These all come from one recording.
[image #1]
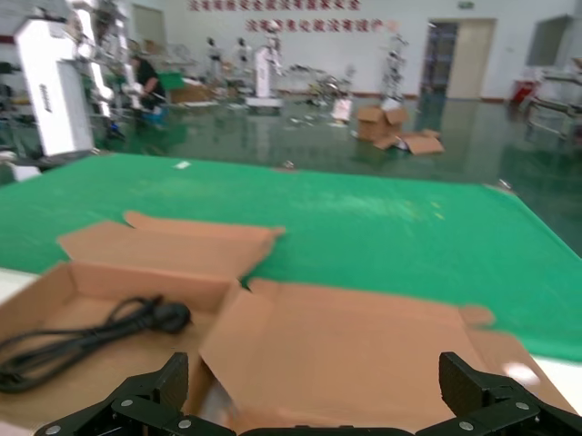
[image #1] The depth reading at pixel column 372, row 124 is 360cm.
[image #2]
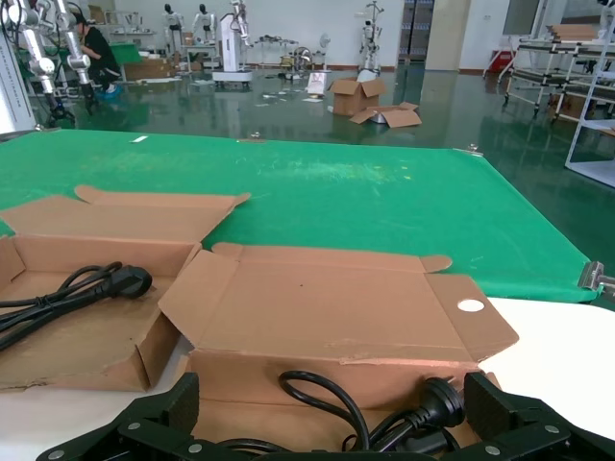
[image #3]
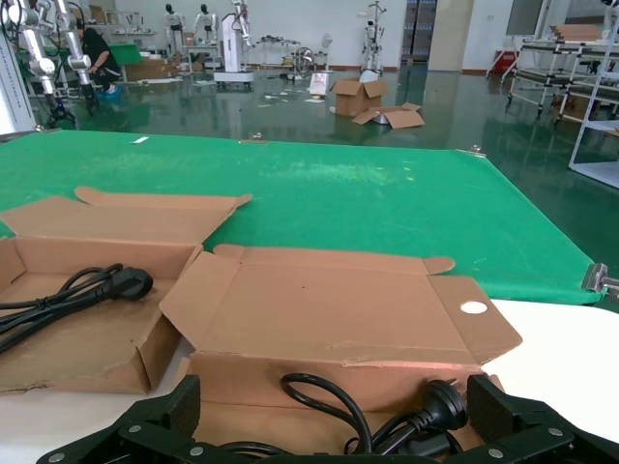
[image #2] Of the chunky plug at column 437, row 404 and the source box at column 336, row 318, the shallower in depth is the chunky plug.
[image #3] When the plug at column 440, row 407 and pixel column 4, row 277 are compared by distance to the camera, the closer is the plug at column 440, row 407.
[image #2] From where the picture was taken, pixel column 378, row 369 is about 30cm away.
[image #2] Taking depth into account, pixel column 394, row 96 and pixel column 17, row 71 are 367cm apart.
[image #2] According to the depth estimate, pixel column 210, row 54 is 637cm from the camera.
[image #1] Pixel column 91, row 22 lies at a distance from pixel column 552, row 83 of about 497cm.
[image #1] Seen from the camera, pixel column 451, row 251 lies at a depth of 58cm.
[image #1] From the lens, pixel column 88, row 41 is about 219cm away.
